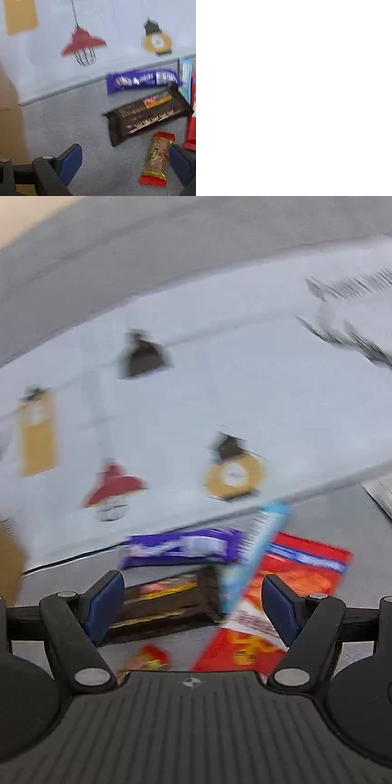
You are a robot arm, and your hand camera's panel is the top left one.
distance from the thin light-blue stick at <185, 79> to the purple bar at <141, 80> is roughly 7.5 cm
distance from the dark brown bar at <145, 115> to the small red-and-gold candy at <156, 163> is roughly 6.6 cm
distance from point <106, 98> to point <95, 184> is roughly 12.5 cm
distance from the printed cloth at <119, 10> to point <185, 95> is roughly 19.3 cm
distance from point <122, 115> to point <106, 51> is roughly 12.7 cm
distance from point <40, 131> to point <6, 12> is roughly 22.1 cm
